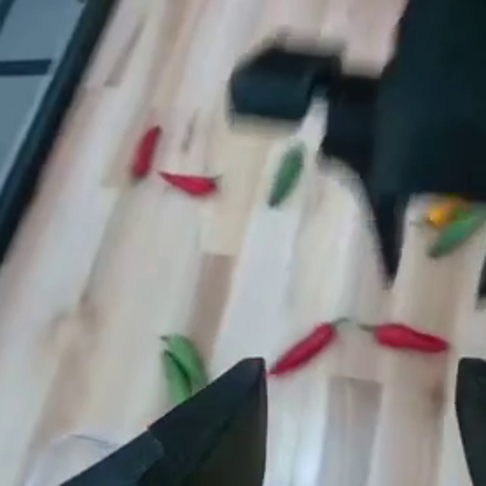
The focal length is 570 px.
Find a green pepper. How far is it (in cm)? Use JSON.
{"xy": [182, 347], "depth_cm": 42.4}
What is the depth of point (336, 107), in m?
0.209
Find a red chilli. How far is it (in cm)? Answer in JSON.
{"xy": [196, 186], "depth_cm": 48.3}
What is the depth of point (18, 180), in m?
0.524
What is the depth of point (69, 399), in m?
0.441
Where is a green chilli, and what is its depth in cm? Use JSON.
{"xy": [291, 168], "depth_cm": 46.8}
